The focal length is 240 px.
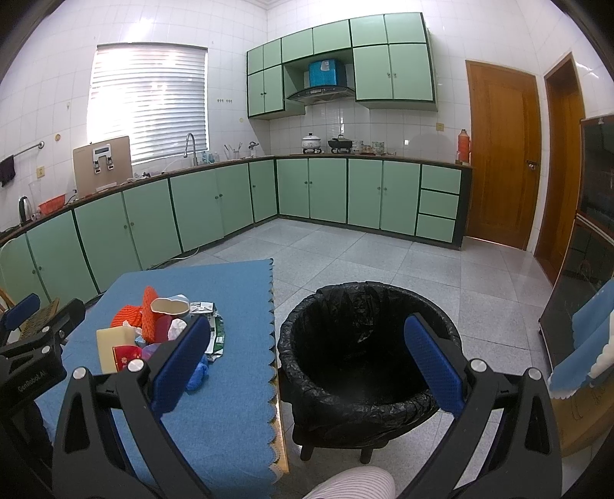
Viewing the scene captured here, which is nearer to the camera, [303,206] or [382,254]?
[382,254]

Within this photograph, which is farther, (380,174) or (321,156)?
(321,156)

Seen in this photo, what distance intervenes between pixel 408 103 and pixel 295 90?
138.1cm

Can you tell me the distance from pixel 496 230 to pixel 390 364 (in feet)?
7.556

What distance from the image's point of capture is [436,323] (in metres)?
0.408

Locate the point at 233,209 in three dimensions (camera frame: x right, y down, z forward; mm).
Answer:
(-738, -418, 2207)

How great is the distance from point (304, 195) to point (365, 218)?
2.375ft

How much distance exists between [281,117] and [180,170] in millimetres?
1740

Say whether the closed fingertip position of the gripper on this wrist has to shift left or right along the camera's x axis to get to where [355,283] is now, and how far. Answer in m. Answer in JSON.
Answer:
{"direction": "right", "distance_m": 0.104}

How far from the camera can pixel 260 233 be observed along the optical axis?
2368 mm

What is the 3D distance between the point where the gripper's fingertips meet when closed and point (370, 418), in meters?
0.222

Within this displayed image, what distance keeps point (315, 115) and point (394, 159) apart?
1.305 meters

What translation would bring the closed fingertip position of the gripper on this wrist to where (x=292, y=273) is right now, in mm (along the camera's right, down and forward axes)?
(-116, 114, 1493)

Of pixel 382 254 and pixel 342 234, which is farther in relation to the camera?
pixel 342 234

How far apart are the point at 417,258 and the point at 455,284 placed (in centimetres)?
42.6

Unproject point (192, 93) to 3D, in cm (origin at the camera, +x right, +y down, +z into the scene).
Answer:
(-125.0, -170.0, 188.9)

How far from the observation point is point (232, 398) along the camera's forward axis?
0.283 meters

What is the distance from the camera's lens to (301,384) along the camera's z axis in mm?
301

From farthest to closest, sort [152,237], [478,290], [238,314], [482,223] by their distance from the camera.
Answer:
[482,223], [152,237], [478,290], [238,314]

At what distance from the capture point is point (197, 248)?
1990 millimetres

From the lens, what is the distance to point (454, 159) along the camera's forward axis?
1922 mm

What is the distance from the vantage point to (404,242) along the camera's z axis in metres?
2.033

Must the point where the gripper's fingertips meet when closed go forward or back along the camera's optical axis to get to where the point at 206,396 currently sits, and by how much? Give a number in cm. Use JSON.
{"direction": "forward", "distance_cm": 15.2}

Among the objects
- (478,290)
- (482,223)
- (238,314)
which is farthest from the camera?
(482,223)

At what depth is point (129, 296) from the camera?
51.5cm

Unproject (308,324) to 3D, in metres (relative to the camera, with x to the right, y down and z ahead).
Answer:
(0.000, 0.146, 0.455)

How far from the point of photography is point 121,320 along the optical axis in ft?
1.231
